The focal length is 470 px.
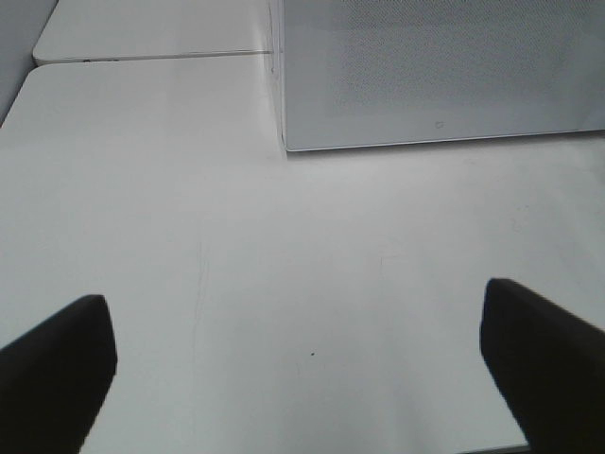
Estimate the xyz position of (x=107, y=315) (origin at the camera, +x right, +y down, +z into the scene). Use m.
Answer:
(-0.048, 0.027, 0.117)

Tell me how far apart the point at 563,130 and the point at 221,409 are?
47.9 cm

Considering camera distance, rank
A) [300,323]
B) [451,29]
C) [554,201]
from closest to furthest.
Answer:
[300,323], [451,29], [554,201]

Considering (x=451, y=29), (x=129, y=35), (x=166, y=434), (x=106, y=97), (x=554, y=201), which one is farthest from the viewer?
(x=129, y=35)

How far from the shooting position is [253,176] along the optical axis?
529 mm

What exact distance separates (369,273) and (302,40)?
223 mm

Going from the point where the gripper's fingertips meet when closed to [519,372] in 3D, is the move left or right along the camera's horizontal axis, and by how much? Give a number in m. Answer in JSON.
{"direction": "right", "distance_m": 0.049}

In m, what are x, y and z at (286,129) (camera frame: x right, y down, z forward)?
(-0.015, -0.084, 0.507)

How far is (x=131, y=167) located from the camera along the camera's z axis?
541mm

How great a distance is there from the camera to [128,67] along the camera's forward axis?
688 mm

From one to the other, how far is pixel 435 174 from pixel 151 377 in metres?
0.354

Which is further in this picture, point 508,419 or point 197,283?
point 197,283

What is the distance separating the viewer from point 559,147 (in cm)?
55.3

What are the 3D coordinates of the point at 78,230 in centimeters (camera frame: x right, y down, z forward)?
(-22.6, 2.4, 47.8)

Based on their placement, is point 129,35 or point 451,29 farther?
point 129,35

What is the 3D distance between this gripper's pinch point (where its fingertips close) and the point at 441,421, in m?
0.281

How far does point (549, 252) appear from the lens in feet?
1.481

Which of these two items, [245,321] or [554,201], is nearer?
[245,321]

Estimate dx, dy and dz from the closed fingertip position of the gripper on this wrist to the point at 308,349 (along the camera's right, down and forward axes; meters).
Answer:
(0.007, 0.087, 0.267)

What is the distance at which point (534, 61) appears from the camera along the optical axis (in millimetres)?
473

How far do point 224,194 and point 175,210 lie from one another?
2.15 inches

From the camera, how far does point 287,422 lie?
0.349 metres

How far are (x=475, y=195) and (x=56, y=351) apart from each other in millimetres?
474

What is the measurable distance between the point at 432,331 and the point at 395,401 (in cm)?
7.0

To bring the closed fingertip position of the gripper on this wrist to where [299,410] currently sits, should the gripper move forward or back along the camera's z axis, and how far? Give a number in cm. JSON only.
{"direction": "forward", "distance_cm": 23.4}

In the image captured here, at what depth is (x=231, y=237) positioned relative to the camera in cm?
46.9

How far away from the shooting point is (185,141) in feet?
1.879
